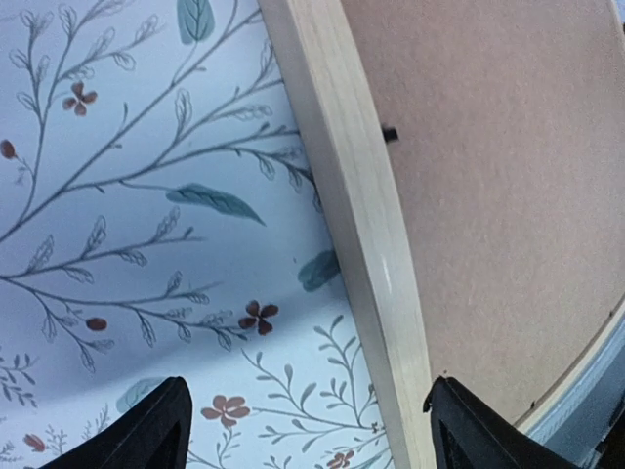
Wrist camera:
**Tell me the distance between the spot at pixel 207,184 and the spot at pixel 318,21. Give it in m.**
0.064 m

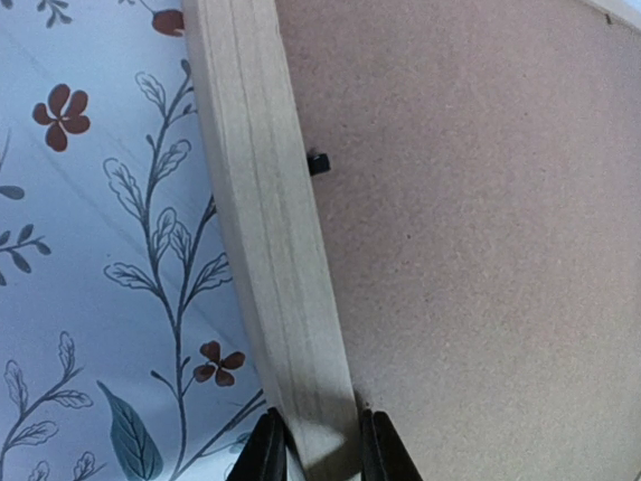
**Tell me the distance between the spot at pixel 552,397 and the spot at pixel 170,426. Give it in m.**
0.160 m

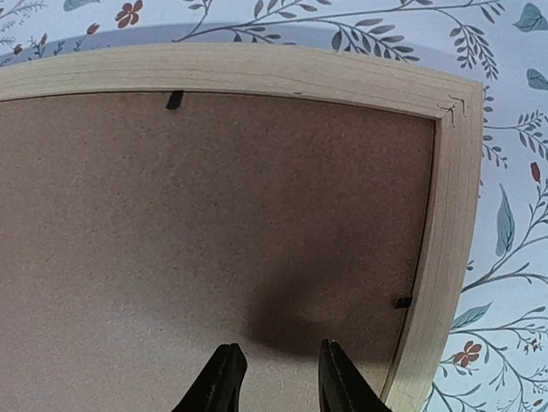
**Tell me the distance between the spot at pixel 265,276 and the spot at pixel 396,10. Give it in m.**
0.128 m

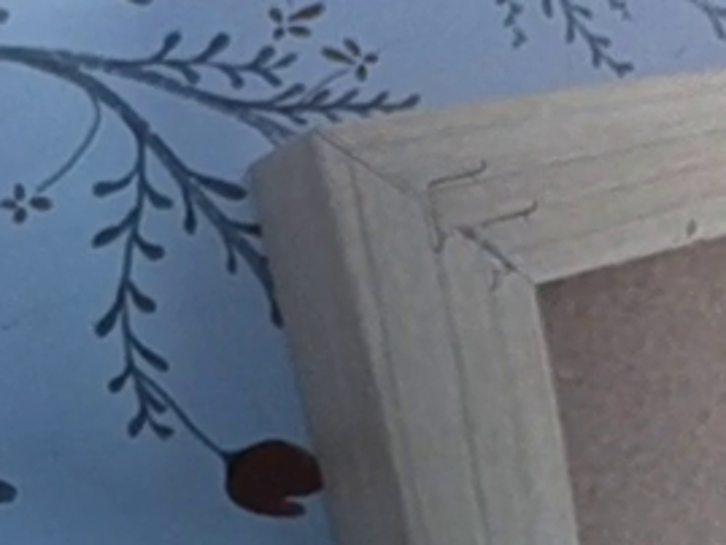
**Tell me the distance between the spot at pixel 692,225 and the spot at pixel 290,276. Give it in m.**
0.042 m

